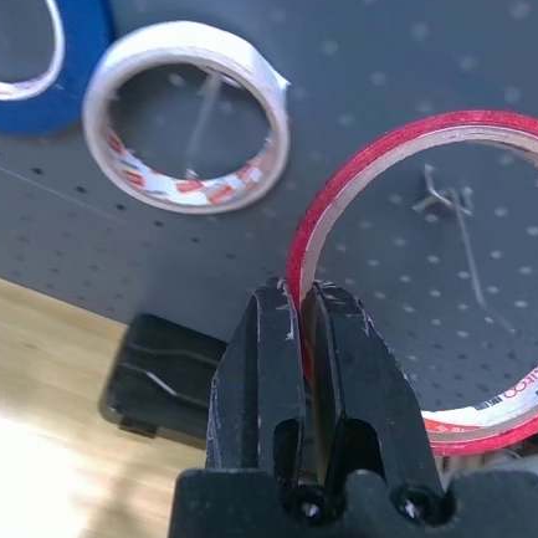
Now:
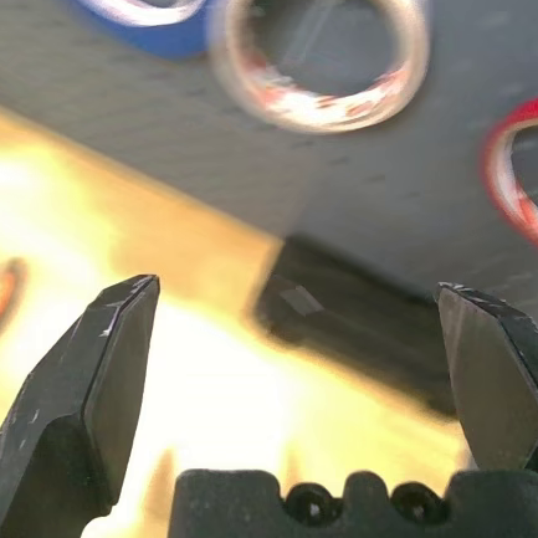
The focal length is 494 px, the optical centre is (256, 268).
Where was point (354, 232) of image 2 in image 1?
[206, 312]
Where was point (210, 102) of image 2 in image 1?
[54, 183]
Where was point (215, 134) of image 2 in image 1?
[57, 217]
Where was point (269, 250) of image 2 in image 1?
[111, 337]
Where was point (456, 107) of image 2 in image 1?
[307, 193]
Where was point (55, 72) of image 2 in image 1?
out of view
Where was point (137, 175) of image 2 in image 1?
out of view
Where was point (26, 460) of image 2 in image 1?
on the gripper
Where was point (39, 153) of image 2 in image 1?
out of view
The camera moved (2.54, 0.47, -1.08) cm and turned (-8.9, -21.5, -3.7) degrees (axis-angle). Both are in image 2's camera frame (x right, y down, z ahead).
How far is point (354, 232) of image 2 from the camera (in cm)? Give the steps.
Match in image 1: (206, 312)
Lens distortion: small
With the camera's turn undone = (206, 312) rotated by (8.9, 21.5, 3.7) degrees = (395, 237)
Disparity in x = 395 - 354 = 41 px
Pixels from centre = 395 - 256 = 139 px
Depth = (focal length · move right - pixels from centre · move ahead) / disparity = (494 · 2.54 - 139 · (-1.08)) / 41 = (1254.76 - (-150.12)) / 41 = 1404.88 / 41 = 34.3 cm
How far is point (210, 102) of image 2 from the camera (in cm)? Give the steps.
Match in image 1: (54, 183)
Lens distortion: small
With the camera's turn undone = (54, 183) rotated by (8.9, 21.5, 3.7) degrees = (254, 103)
Disparity in x = 254 - 210 = 44 px
Pixels from centre = 254 - 256 = -2 px
Depth = (focal length · move right - pixels from centre · move ahead) / disparity = (494 · 2.54 - (-2) · (-1.08)) / 44 = (1254.76 - 2.16) / 44 = 1252.6 / 44 = 28.5 cm
